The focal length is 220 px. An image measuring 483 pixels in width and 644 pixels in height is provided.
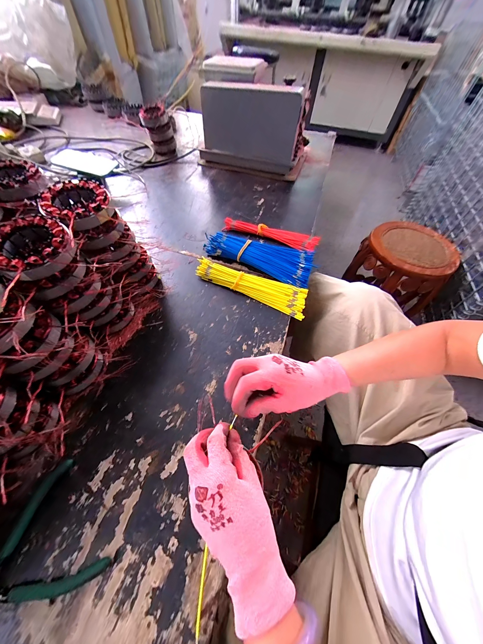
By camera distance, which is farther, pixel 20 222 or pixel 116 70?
pixel 116 70

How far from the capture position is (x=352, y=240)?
1.444 metres

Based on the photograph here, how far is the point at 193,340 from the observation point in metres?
0.410

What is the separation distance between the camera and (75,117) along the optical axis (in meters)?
0.975

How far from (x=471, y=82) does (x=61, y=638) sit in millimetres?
2208

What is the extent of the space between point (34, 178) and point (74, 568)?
523 mm

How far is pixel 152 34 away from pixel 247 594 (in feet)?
9.187

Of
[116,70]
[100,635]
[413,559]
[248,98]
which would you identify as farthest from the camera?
[116,70]

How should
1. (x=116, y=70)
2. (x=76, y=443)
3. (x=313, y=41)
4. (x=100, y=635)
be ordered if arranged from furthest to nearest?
(x=313, y=41), (x=116, y=70), (x=76, y=443), (x=100, y=635)

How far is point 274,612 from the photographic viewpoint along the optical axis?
0.573ft

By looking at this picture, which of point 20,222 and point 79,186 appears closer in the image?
point 20,222

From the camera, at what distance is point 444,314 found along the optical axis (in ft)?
2.819

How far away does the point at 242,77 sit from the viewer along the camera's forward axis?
0.643 meters

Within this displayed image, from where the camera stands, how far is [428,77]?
5.417 feet

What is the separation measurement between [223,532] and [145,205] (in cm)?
72.5

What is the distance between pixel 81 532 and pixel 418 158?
235.9 cm

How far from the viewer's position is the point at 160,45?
170.2 centimetres

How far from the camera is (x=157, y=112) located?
736mm

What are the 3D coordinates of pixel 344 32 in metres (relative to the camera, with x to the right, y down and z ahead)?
(0.735, -2.061, 1.587)

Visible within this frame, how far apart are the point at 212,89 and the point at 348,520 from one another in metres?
1.080

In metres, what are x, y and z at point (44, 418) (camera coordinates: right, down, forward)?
(-0.272, 0.134, 0.308)

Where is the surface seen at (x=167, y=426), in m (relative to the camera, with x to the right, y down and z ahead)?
(-0.110, 0.155, 0.331)

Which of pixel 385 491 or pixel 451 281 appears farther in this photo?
pixel 451 281
